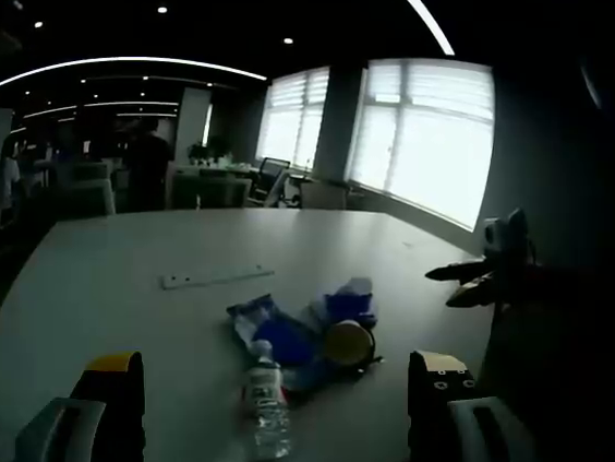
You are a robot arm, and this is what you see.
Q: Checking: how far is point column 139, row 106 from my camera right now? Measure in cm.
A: Depth: 382.3 cm.
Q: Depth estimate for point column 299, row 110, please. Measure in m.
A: Point column 299, row 110 sits about 3.955 m away.
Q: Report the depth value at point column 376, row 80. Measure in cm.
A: It's about 265.3 cm away.
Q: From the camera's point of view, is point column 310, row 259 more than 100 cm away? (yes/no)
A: No.
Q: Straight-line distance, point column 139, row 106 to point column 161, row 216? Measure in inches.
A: Somewhere around 211.2 in.
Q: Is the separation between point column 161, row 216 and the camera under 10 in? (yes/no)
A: No.
